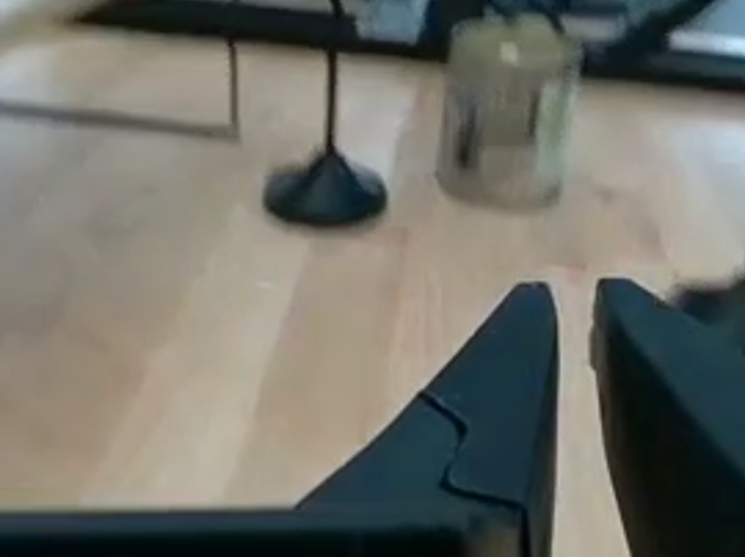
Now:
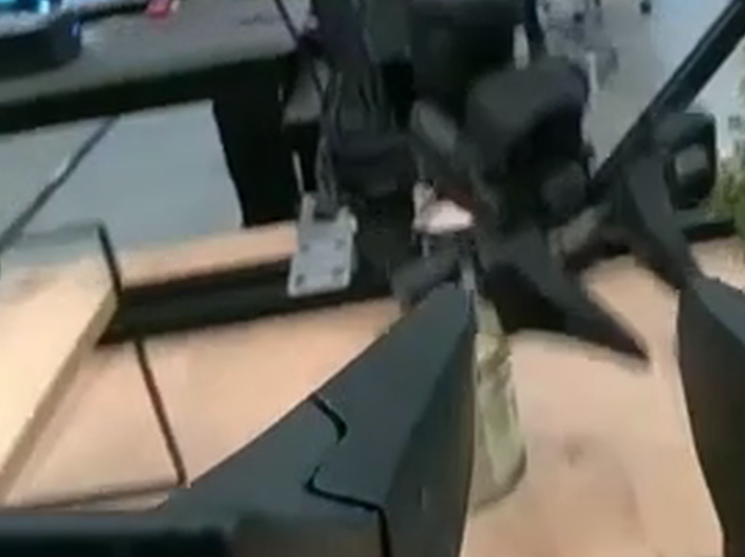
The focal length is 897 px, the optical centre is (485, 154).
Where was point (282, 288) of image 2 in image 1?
[351, 25]
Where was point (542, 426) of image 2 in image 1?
[580, 169]
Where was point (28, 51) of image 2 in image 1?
out of view
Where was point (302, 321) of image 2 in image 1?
[366, 60]
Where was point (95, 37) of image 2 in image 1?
out of view
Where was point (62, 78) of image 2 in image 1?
out of view
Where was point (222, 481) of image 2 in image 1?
on the gripper
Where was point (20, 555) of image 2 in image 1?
on the gripper
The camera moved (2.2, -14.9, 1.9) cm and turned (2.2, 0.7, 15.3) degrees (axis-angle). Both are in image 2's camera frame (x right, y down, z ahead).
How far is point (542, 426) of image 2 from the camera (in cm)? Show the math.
Same point in image 1: (580, 169)
Lens distortion: small
With the camera's turn undone = (580, 169) rotated by (-2.2, -0.7, -15.3) degrees = (574, 179)
Shift in y = 179 − 426 = -247 px
Pixels from centre = 179 − 154 = 25 px
Depth = (focal length × move down − pixels from centre × move ahead) ÷ shift = (897 × (-14.9) − 25 × 1.9) ÷ (-247) = (-13365.3 − 47.5) ÷ (-247) = -13412.8 ÷ (-247) = 54.3 cm
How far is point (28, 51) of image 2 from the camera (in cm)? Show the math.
Same point in image 1: out of view, so can't triangulate
Depth ≈ 101.4 cm
